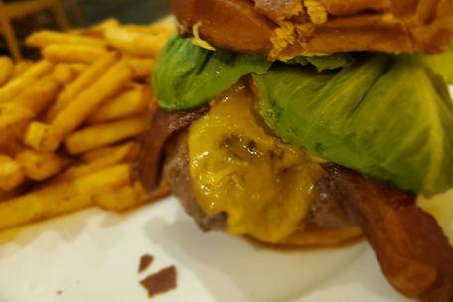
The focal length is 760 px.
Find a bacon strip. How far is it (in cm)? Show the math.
Location: (158, 143)
Opposite edges: (134, 181), (201, 106)
Apparent span = √((201 − 134)² + (181 − 106)²) = 101 px
Real span ≈ 3.9 cm
Depth = focal length × real span ÷ apparent span = 760 × 3.9 ÷ 101 = 29.3 cm
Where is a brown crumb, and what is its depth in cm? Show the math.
Location: (160, 281)
Opposite edges: (145, 288), (176, 273)
Apparent span = √((176 − 145)² + (288 − 273)²) = 34 px
Real span ≈ 1.3 cm
Depth = focal length × real span ÷ apparent span = 760 × 1.3 ÷ 34 = 29.1 cm
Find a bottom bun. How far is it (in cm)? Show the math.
Location: (322, 237)
Opposite edges: (275, 244), (362, 232)
Apparent span = √((362 − 275)² + (244 − 232)²) = 88 px
Real span ≈ 3.3 cm
Depth = focal length × real span ÷ apparent span = 760 × 3.3 ÷ 88 = 28.5 cm
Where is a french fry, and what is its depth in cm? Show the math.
Location: (78, 109)
Opposite edges: (33, 147), (129, 68)
Apparent span = √((129 − 33)² + (147 − 68)²) = 124 px
Real span ≈ 5.2 cm
Depth = focal length × real span ÷ apparent span = 760 × 5.2 ÷ 124 = 31.9 cm
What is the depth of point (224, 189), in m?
0.27
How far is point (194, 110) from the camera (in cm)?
29.1
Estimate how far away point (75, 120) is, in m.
0.32
